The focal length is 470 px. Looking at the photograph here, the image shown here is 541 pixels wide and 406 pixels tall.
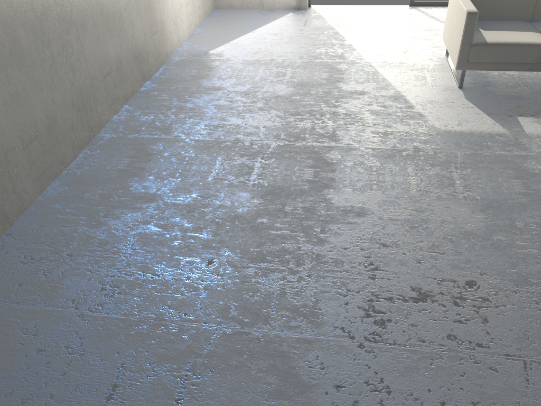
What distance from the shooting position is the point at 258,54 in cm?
462

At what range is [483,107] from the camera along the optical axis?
351 centimetres

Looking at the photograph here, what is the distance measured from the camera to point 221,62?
4.47 meters

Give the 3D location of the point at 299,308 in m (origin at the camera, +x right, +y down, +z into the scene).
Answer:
(0.12, 0.46, 2.02)

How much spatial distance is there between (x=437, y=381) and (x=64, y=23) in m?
2.85

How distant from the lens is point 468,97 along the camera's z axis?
3.65 meters

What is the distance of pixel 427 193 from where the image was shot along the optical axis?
2.66m

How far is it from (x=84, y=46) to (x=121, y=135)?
2.06ft

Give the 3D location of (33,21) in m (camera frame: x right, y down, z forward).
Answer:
(-1.33, -1.02, 2.63)

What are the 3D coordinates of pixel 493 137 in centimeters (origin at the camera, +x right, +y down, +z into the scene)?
(149, -44, 314)

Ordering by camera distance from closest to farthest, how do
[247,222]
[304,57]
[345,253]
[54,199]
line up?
[345,253] < [247,222] < [54,199] < [304,57]

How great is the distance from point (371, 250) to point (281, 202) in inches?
23.5

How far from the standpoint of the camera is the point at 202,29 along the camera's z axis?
535 centimetres

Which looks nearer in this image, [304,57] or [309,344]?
[309,344]

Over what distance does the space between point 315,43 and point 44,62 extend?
2.87 metres

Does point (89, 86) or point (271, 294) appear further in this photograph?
point (89, 86)

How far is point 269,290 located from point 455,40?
280 cm

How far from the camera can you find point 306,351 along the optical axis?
1.84m

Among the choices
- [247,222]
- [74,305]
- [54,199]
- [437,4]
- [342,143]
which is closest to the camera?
[74,305]

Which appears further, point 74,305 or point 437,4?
point 437,4

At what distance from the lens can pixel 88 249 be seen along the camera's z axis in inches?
93.6

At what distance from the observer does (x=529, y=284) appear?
2.08 m
